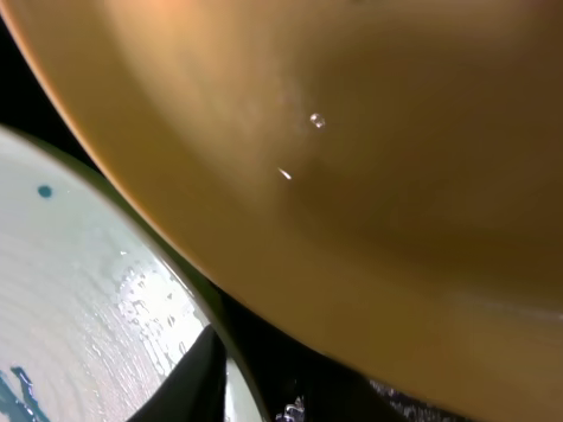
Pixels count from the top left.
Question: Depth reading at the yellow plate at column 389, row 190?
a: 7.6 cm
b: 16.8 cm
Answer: a

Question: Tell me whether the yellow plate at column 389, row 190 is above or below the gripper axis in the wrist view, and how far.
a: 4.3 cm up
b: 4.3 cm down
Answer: a

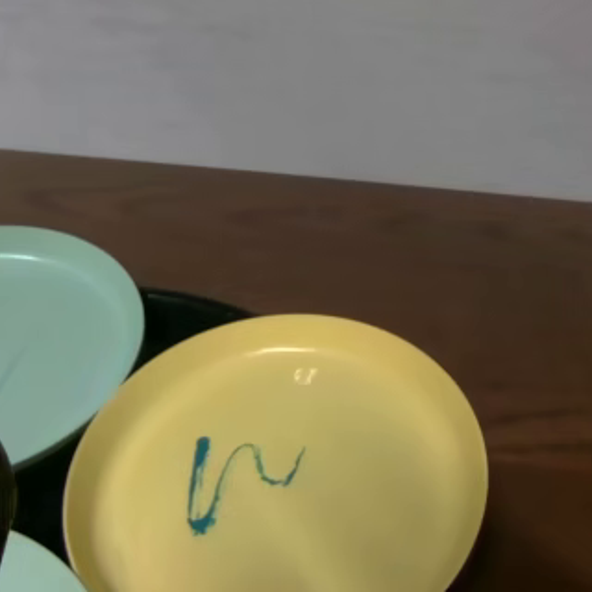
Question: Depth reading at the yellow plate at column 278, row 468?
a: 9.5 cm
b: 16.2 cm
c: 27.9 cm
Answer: c

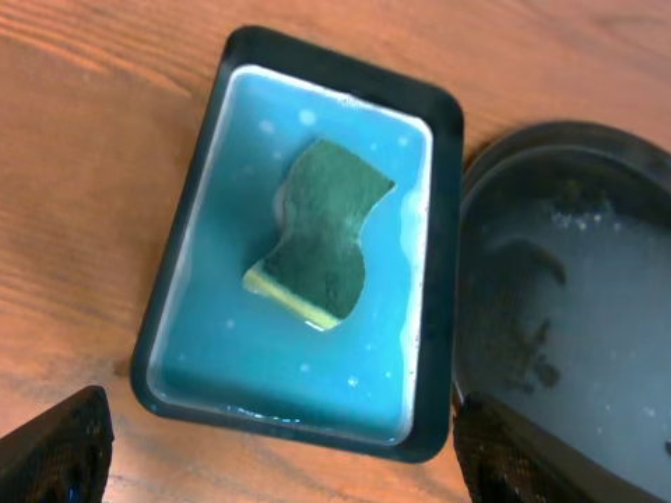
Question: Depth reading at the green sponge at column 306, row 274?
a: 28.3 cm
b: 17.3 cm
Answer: a

